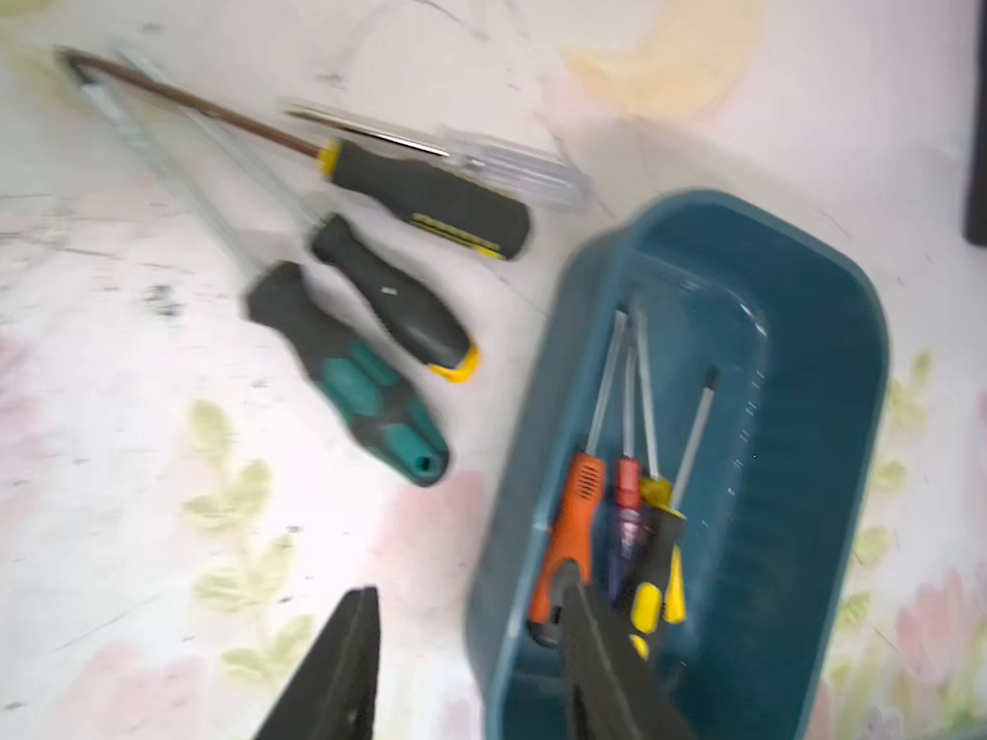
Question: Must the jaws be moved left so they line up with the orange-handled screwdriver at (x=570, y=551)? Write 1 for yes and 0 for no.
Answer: 0

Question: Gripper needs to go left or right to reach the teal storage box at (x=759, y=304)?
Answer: right

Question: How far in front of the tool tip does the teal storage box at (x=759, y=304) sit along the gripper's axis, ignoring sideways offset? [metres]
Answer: 0.205 metres

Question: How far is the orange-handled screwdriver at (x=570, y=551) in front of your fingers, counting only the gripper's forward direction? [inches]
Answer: 4.7 inches

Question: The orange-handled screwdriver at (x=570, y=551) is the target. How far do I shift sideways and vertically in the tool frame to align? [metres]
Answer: 0.046 metres right, 0.122 metres down

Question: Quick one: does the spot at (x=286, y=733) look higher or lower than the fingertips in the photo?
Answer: lower

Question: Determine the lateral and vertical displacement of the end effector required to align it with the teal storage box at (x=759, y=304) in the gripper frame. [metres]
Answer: 0.156 metres right, 0.042 metres down

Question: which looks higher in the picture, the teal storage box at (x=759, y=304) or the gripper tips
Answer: the teal storage box at (x=759, y=304)

